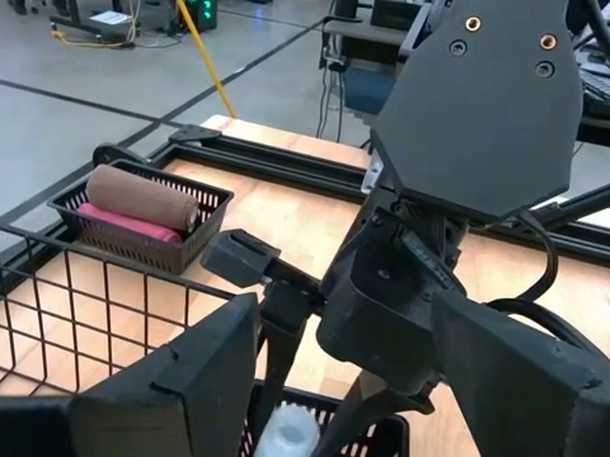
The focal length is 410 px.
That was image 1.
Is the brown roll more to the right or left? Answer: left
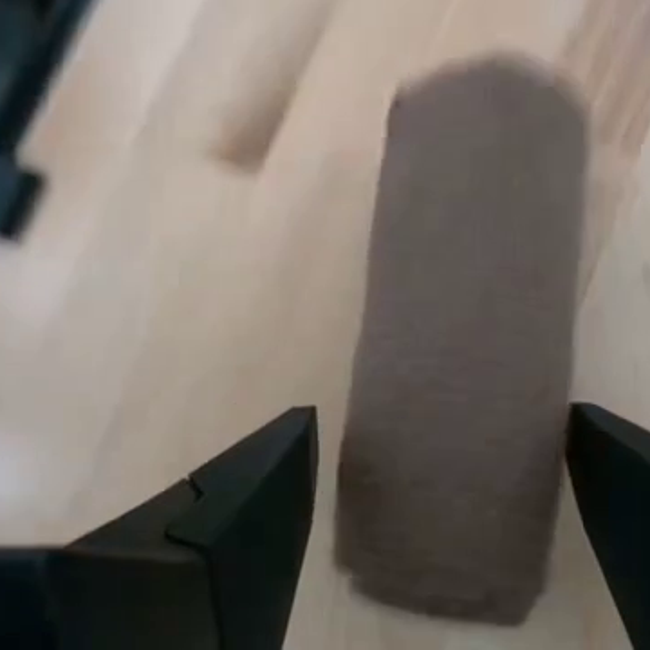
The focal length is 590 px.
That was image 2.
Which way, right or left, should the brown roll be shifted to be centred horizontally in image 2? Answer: left
